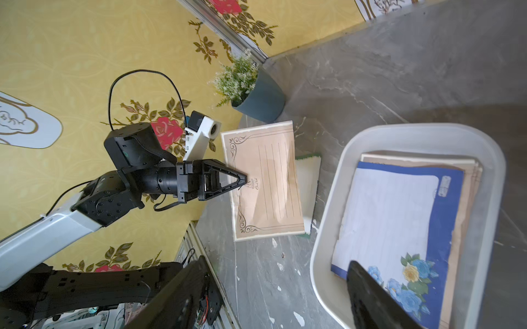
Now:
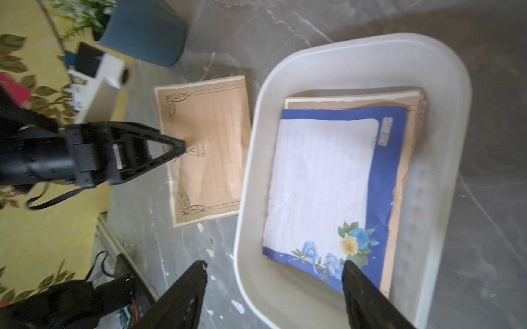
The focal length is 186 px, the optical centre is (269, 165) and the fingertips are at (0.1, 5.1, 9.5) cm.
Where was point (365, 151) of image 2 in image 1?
[427, 199]
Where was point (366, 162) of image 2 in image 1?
[428, 207]
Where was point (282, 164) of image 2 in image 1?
[355, 201]
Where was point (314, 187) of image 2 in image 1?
[381, 221]
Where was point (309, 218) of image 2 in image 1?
[374, 246]
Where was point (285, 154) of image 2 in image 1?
[358, 194]
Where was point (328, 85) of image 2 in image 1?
[397, 148]
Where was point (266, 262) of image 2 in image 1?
[333, 277]
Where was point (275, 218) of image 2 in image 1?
[345, 242]
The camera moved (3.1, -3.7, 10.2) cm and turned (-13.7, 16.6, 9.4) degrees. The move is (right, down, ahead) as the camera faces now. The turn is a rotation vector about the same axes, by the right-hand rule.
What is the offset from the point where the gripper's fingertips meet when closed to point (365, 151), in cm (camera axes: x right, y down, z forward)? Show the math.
In image 1: (427, 199)
Lens distortion: small, but non-square pixels can throw off triangulation
Estimated depth ~ 17.9 cm
Right of the camera = (x - centre x) * depth / focal length = (365 - 269) * 17.9 / 186 = 9.2 cm
Down from the camera = (y - centre y) * depth / focal length = (151 - 165) * 17.9 / 186 = -1.3 cm
From the fingertips = (right, down, depth) - fingertips = (9.2, -1.3, 17.9) - (0.1, 5.1, 9.5) = (9.1, -6.4, 8.4) cm
Between the fingers? no
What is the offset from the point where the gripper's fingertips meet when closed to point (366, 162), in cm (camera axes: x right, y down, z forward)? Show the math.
In image 1: (428, 207)
Lens distortion: small, but non-square pixels can throw off triangulation
Estimated depth ~ 17.8 cm
Right of the camera = (x - centre x) * depth / focal length = (366 - 269) * 17.8 / 186 = 9.3 cm
Down from the camera = (y - centre y) * depth / focal length = (162 - 165) * 17.8 / 186 = -0.3 cm
From the fingertips = (right, down, depth) - fingertips = (9.3, -0.3, 17.8) - (0.1, 5.1, 9.5) = (9.2, -5.4, 8.3) cm
Between the fingers? no
